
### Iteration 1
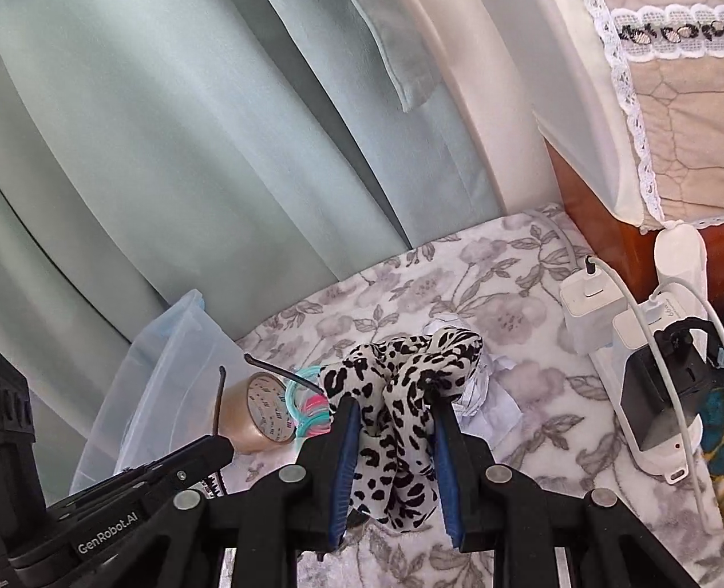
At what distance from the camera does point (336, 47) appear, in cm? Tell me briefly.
Close to 27.7 cm.


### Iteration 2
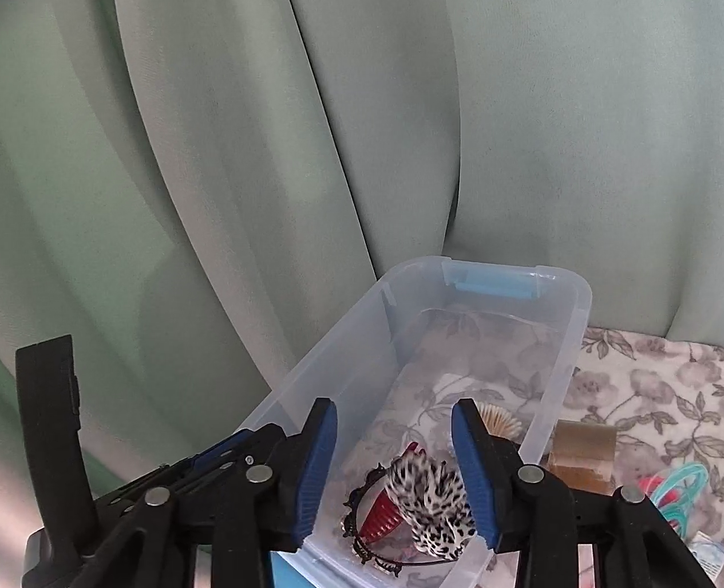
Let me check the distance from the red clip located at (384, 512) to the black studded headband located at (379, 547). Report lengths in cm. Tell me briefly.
approx 4.3 cm

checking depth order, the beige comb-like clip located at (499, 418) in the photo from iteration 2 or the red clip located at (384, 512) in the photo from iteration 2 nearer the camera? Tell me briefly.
Going with the red clip.

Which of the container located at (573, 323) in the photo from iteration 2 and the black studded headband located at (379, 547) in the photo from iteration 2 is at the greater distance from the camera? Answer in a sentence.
The farther one is the black studded headband.

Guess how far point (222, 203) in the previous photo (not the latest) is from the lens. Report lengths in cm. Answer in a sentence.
I'd say 42.2 cm.

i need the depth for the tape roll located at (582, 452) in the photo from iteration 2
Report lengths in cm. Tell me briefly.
21.4 cm or so.

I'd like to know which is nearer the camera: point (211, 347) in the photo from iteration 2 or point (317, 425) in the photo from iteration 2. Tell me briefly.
Point (317, 425) in the photo from iteration 2, I think.

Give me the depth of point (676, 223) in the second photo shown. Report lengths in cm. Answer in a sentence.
Its depth is about 24.1 cm.

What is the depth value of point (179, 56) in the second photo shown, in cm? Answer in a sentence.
I'd say 21.6 cm.

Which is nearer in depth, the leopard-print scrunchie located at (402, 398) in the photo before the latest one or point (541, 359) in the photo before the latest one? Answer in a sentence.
Pretty sure it's the leopard-print scrunchie located at (402, 398) in the photo before the latest one.

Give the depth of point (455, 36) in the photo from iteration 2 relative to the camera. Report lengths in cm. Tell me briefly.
Estimated at 22.8 cm.

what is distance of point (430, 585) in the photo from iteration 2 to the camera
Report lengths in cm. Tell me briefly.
Around 23.1 cm.

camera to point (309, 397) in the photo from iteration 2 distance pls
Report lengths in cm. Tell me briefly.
About 29.9 cm.

